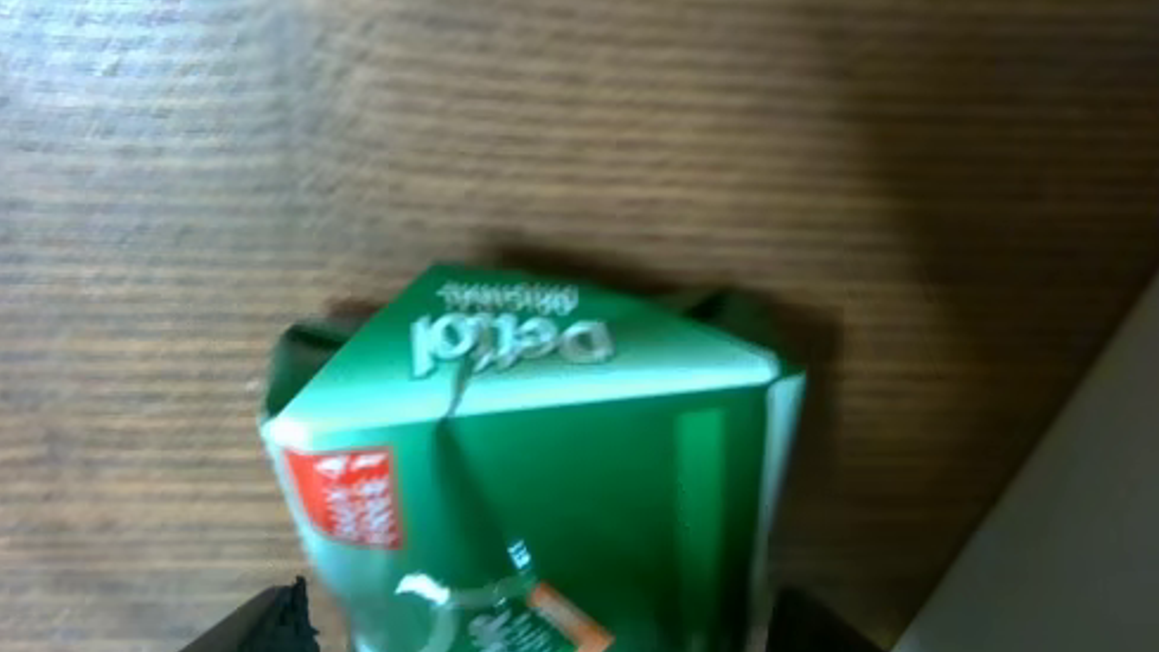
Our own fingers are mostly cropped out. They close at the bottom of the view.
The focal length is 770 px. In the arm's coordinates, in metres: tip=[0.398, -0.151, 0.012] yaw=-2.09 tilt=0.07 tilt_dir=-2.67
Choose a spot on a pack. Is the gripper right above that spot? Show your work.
Pack: at (541, 494)
Going straight down, the gripper lands at: (534, 625)
Gap right in the image ≈ 0.001 m
Gap up in the image ≈ 0.025 m
Image right, in the arm's axes = (cos(yaw), sin(yaw)) = (cos(-2.09), sin(-2.09)) = (-0.496, -0.868)
Image up, in the arm's axes = (-sin(yaw), cos(yaw)) = (0.868, -0.496)
Move = gap right × image right + gap up × image up = 0.001 × (-0.496, -0.868) + 0.025 × (0.868, -0.496) = (0.021, -0.013) m
Goal = tip + move = (0.398, -0.151) + (0.021, -0.013) = (0.419, -0.164) m
Distance to move = √(0.021² + (-0.013)²) = 0.025 m
Lined up (within 0.02 m)? 0.025 ≥ 0.02, so no
